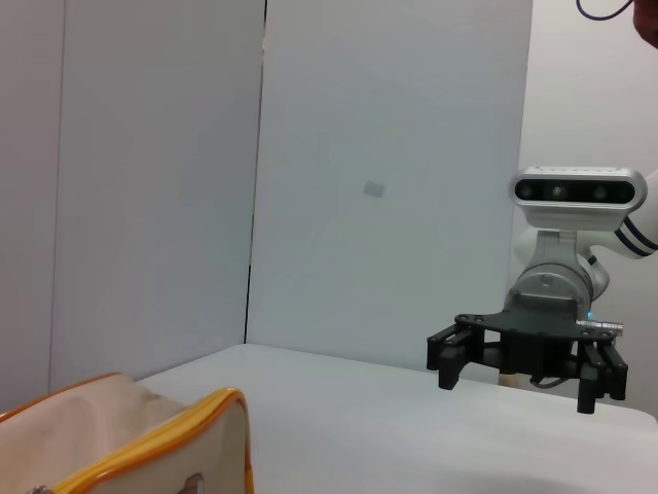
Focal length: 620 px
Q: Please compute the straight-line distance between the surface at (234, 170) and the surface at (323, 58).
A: 21.9 centimeters
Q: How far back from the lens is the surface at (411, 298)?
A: 94.6 centimeters
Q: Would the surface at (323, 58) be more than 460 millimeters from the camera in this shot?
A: yes
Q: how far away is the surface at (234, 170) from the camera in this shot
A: 93.3 centimeters
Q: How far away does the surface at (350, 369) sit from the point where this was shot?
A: 89.4 centimeters
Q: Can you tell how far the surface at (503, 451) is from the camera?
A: 64.6 centimeters
